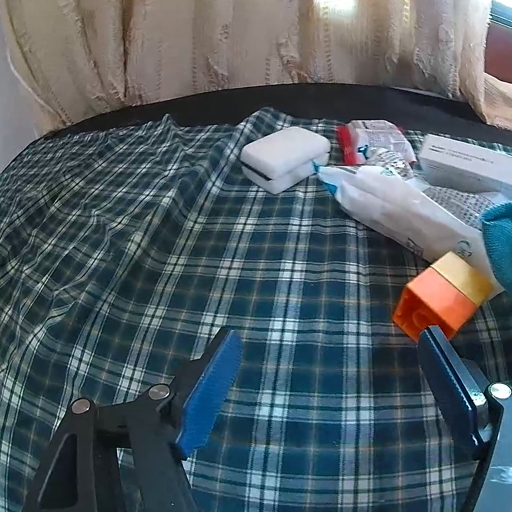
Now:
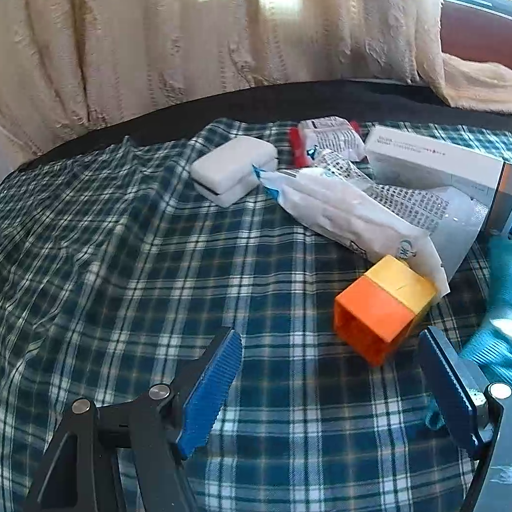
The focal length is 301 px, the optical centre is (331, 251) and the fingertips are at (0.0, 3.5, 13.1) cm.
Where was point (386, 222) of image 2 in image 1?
[445, 222]
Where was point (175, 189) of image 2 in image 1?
[222, 171]
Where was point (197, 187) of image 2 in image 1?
[245, 171]
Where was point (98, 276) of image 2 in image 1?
[139, 246]
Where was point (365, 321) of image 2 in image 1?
[434, 309]
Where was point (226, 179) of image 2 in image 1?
[281, 165]
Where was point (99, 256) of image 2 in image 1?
[142, 226]
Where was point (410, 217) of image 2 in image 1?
[465, 218]
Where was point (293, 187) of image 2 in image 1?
[352, 183]
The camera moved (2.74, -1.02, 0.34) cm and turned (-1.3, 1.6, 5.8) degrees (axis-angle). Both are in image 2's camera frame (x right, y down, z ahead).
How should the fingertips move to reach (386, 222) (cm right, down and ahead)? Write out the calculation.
Match in image 1: (445, 222)
Lens distortion: too large to triangulate
Depth ≈ 15.7 cm
Right of the camera = (x - centre x) · depth / focal length = (386 - 331) · 15.7 / 301 = 2.9 cm
Down from the camera = (y - centre y) · depth / focal length = (222 - 251) · 15.7 / 301 = -1.5 cm
From the fingertips = (right, down, depth) - fingertips = (2.9, -1.5, 15.7) - (0.0, 3.5, 13.1) = (2.9, -5.0, 2.6) cm
If I closed now, would that point be between the fingertips? no
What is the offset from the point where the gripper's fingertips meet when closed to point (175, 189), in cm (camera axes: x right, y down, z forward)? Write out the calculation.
Match in image 1: (222, 171)
Lens distortion: too large to triangulate
Depth ≈ 22.3 cm
Right of the camera ≈ -13.1 cm
Down from the camera ≈ -5.2 cm
From the fingertips = (right, down, depth) - fingertips = (-13.1, -5.2, 22.3) - (0.0, 3.5, 13.1) = (-13.1, -8.7, 9.2) cm
If I closed now, would that point be between the fingertips? no
